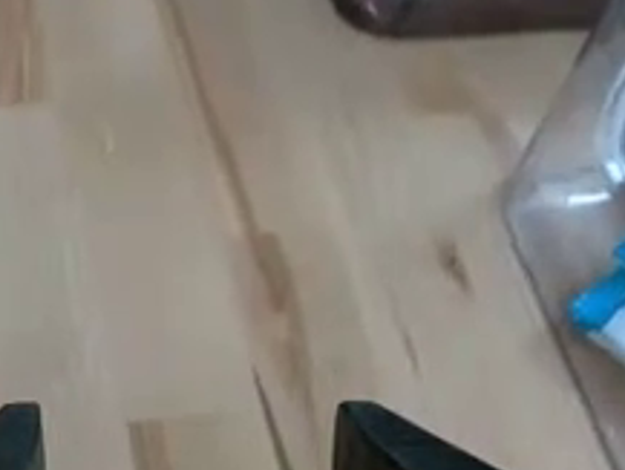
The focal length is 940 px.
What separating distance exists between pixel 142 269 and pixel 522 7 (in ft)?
0.668

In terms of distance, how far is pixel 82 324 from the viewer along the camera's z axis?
0.290m

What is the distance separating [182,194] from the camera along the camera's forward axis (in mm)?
331

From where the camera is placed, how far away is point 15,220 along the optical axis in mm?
305

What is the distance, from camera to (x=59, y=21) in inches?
14.25

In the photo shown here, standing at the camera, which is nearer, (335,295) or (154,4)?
(335,295)

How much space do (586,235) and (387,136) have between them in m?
0.081

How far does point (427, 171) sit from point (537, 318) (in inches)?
2.69

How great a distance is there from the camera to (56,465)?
26.2cm

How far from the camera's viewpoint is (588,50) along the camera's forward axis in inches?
12.71

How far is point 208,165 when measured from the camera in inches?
13.47

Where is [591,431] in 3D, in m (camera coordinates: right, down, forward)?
(0.089, 0.064, 0.326)

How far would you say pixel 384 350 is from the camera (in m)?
0.319

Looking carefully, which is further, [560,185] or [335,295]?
[560,185]

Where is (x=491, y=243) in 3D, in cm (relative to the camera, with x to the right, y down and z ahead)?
(6.2, 0.4, 35.9)

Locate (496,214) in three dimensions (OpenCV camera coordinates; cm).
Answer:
(6.6, -0.7, 36.9)

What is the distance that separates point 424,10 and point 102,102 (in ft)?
0.450

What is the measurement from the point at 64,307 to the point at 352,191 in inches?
4.64

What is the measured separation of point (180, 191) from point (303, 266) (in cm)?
5.1

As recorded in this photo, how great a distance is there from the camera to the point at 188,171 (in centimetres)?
33.8
